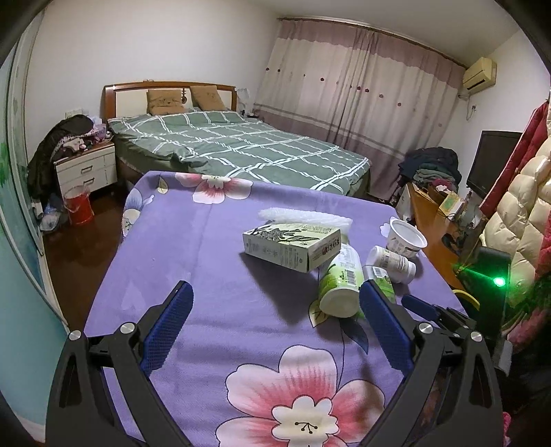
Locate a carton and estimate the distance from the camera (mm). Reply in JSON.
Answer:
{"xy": [291, 246], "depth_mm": 235}

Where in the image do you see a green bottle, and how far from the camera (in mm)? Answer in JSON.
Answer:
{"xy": [341, 282], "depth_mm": 218}

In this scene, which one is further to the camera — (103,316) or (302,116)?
(302,116)

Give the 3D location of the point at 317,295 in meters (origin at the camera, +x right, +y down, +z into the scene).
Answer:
(0.059, 0.092, 0.269)

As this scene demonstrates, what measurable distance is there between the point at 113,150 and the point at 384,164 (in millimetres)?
3189

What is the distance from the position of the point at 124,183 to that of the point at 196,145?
849mm

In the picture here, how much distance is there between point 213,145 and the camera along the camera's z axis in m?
1.31

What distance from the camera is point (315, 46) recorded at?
2329mm

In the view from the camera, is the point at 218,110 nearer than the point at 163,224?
No

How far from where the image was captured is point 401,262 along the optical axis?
0.29 meters

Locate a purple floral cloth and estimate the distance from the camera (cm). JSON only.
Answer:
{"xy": [193, 248], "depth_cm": 29.2}

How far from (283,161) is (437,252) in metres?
1.05

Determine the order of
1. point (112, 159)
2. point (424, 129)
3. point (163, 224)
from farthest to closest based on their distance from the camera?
point (424, 129) → point (112, 159) → point (163, 224)

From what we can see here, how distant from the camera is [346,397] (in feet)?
0.51

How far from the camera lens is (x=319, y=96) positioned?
2703mm

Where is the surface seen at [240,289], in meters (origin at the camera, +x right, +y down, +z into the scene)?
(-0.041, 0.078, 0.253)

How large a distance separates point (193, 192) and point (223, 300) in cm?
26.6

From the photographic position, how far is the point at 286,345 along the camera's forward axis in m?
0.20

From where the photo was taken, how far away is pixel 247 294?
0.25 meters

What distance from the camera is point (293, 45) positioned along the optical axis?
2465 millimetres
